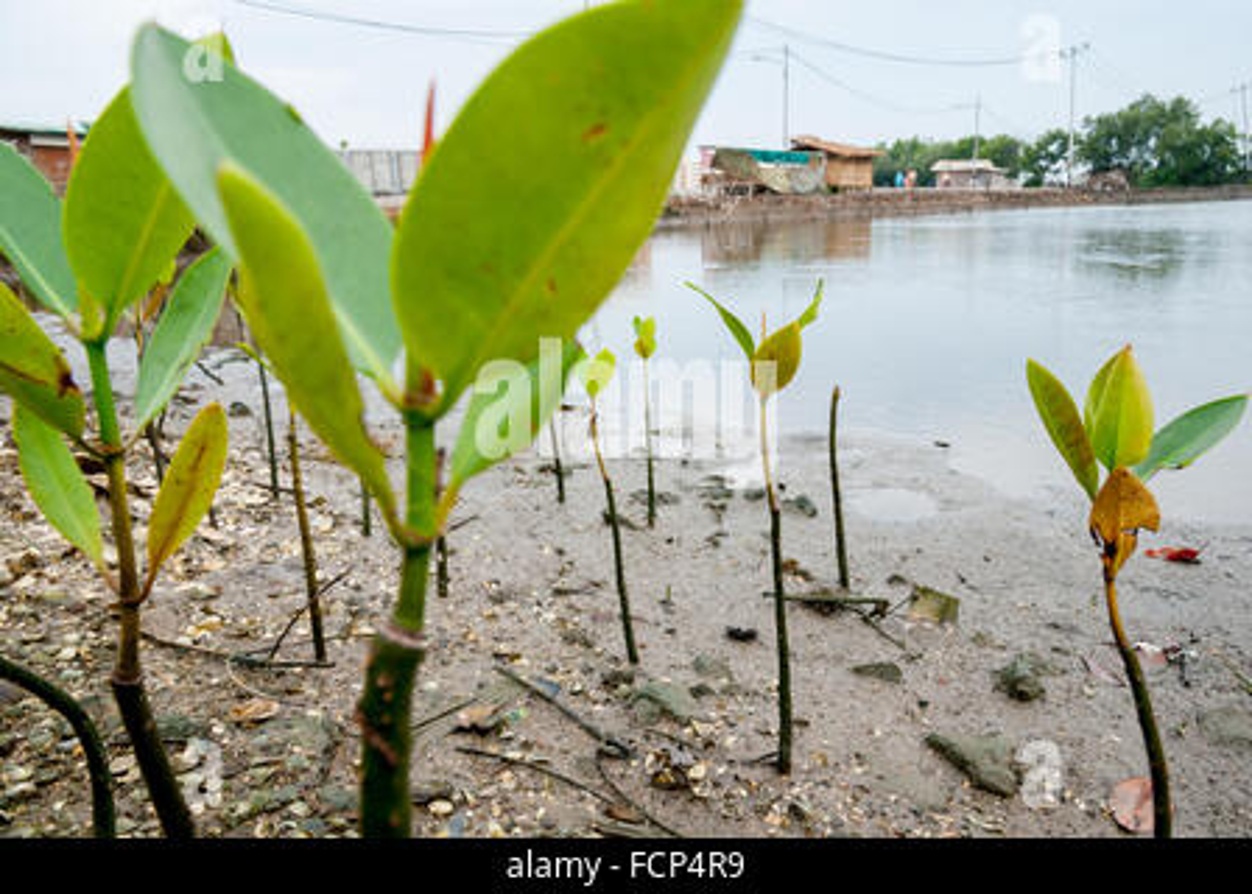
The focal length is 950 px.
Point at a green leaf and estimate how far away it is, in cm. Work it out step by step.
Pixel: (283, 174)
Opposite edges: (138, 37), (398, 392)
Span in pixels = √((398 - 138)² + (392 - 37)²) = 440 px
Physical span ≈ 13.0 cm
Depth = focal length · physical span / span in pixels = 950 · 13.0 / 440 = 28.1 cm
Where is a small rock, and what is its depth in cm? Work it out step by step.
Pixel: (979, 761)
Opposite edges: (932, 733), (1015, 780)
Span in pixels = √((1015 - 932)² + (780 - 733)²) = 95 px
Physical span ≈ 6.8 cm
Depth = focal length · physical span / span in pixels = 950 · 6.8 / 95 = 68.0 cm
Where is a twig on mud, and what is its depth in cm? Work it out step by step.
Pixel: (233, 655)
Opposite edges: (141, 635), (333, 666)
Span in pixels = √((333 - 141)² + (666 - 635)²) = 194 px
Physical span ≈ 14.3 cm
Depth = focal length · physical span / span in pixels = 950 · 14.3 / 194 = 70.0 cm
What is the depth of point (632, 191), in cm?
26.4
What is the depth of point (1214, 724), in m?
0.746
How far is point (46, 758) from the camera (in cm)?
56.0
